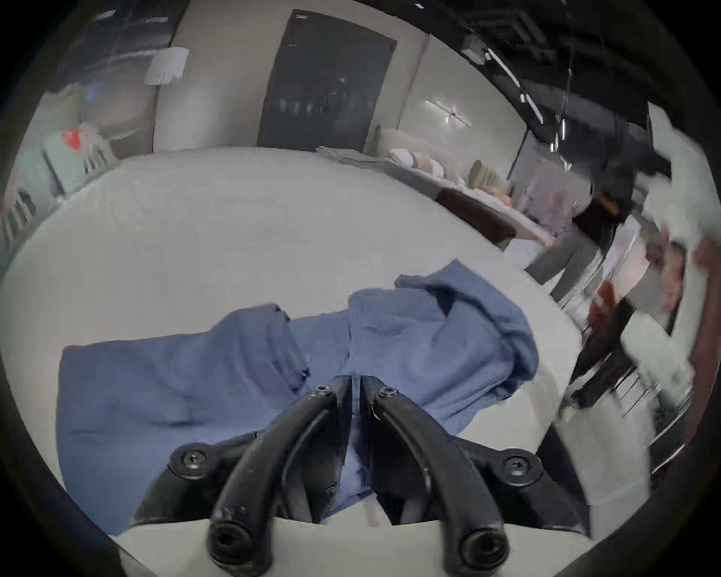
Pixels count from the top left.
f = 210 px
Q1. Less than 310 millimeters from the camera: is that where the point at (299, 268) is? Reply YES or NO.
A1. YES

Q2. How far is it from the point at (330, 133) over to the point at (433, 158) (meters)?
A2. approx 1.638 meters

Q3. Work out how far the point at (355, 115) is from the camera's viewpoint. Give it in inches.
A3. It's roughly 88.3 inches from the lens.

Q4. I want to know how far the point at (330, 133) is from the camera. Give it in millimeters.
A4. Looks like 2317 millimeters.

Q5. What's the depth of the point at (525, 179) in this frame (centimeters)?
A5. 435.8 centimeters from the camera.

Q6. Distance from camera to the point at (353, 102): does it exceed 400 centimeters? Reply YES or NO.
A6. NO

